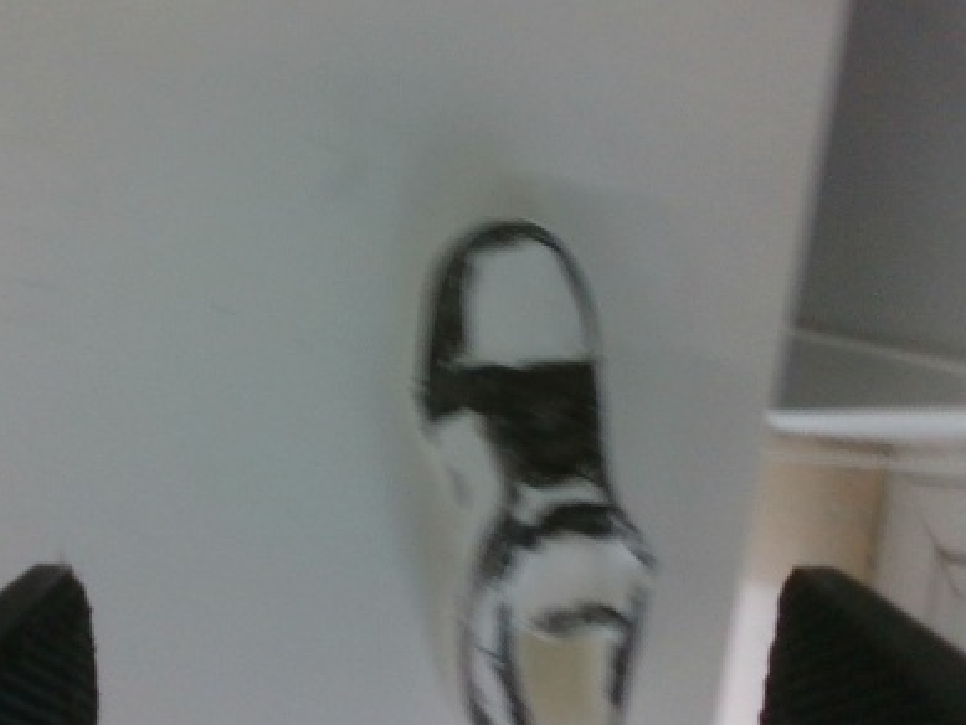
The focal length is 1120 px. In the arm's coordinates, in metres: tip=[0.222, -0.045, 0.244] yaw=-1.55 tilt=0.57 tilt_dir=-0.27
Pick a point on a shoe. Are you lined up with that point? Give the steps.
Shoe: at (555, 564)
Where the gripper would land: (259, 598)
Gap right in the picture ≈ 0.070 m
Gap up in the picture ≈ 0.010 m
Picture right, in the arm's axes = (cos(yaw), sin(yaw)) = (cos(-1.55), sin(-1.55)) = (0.021, -1.000)
Picture up, in the arm's axes = (-sin(yaw), cos(yaw)) = (1.000, 0.021)
Move = gap right × picture right + gap up × picture up = 0.070 × (0.021, -1.000) + 0.010 × (1.000, 0.021) = (0.011, -0.070) m
New position = tip + move = (0.222, -0.045) + (0.011, -0.070) = (0.233, -0.115) m
Length of the move = √(0.011² + (-0.070)²) = 0.071 m
Lined up (within 0.02 m)? 0.071 ≥ 0.02, so no
